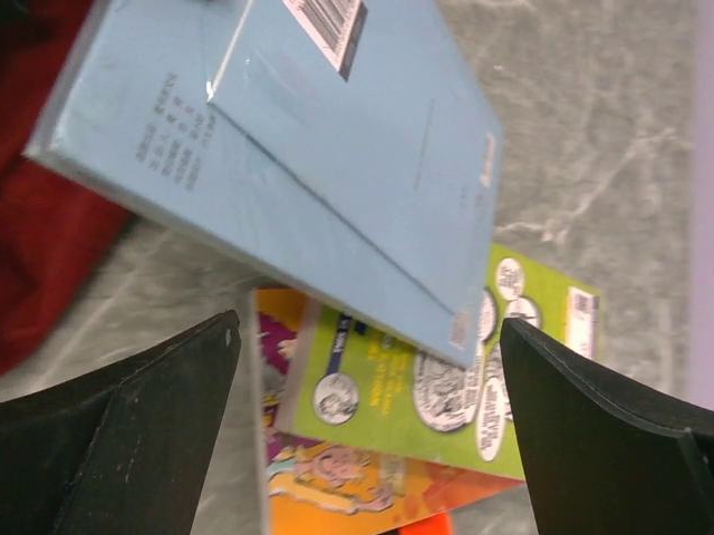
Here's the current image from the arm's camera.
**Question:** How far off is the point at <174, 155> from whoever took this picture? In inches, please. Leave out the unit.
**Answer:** 4.2

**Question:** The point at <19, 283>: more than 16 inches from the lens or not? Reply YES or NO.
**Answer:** NO

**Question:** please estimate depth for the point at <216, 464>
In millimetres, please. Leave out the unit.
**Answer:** 236

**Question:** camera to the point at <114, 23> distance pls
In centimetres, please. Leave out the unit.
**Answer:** 9.8

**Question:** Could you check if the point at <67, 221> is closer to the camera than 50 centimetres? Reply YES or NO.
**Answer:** YES

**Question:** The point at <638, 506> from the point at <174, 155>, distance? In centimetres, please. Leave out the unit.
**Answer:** 10.7

